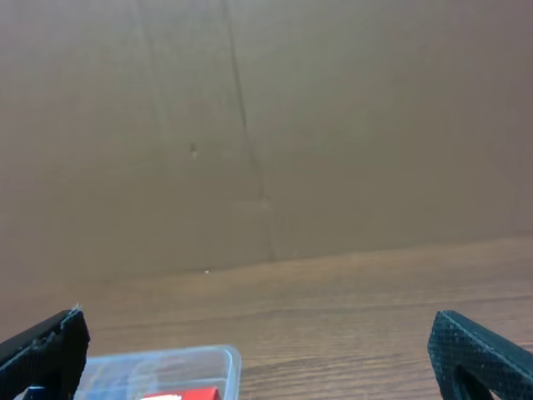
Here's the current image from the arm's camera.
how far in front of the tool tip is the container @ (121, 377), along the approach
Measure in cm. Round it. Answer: About 16 cm.
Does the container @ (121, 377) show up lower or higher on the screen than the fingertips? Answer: Lower.
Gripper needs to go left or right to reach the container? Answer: Left.
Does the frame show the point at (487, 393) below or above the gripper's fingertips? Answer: Below.
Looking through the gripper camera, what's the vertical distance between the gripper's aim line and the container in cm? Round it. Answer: Down by 22 cm.
